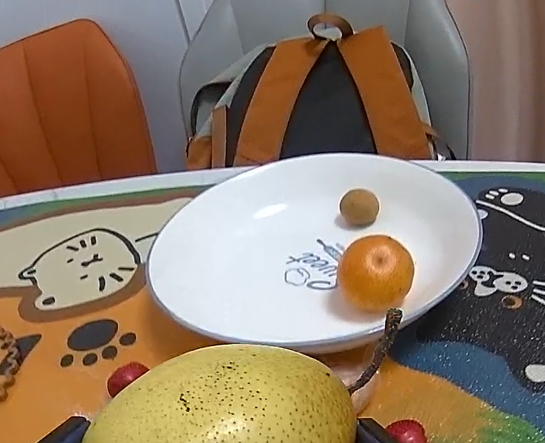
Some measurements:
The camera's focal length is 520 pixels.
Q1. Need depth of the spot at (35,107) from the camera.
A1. 105.2 cm.

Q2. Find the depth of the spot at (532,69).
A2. 135.6 cm.

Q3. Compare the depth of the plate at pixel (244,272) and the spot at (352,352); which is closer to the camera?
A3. The spot at (352,352).

